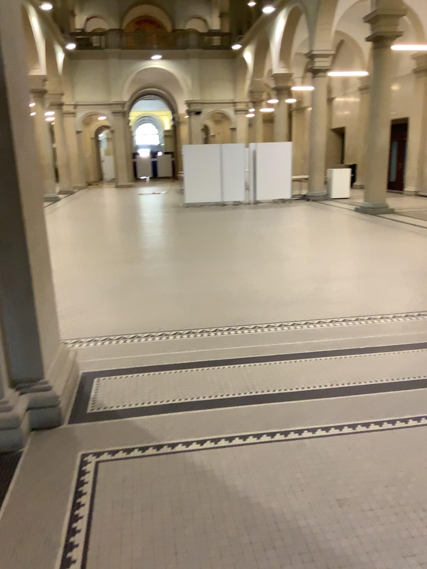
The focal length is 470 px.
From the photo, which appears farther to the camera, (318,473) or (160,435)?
(160,435)

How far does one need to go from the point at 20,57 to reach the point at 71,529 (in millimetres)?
2468

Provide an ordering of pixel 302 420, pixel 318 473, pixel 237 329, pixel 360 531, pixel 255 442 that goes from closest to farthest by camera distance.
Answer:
1. pixel 360 531
2. pixel 318 473
3. pixel 255 442
4. pixel 302 420
5. pixel 237 329

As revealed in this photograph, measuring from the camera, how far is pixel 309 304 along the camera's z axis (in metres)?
4.76

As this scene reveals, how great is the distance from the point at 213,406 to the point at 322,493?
3.14 feet

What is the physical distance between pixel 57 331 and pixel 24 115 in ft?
6.00

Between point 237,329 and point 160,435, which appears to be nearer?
point 160,435

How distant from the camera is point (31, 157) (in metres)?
2.76

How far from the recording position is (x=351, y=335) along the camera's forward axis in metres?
4.07

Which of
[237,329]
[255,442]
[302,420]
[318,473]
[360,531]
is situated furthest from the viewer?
[237,329]

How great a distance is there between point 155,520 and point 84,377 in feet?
5.11

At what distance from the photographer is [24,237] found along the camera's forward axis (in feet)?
8.82

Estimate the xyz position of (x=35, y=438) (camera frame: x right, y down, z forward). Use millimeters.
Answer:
(-1022, 923, 2719)

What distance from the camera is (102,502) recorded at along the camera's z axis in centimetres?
217

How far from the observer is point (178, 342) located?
159 inches

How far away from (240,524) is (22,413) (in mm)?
1353

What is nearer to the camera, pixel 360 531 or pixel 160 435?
pixel 360 531

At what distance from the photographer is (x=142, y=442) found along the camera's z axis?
8.62ft

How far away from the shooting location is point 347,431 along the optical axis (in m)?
2.69

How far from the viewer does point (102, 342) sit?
4.05 meters

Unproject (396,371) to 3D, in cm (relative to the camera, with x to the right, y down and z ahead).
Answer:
(131, 67, 337)

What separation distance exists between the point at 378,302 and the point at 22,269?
135 inches

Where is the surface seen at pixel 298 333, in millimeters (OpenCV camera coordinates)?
(760, 491, 4188)
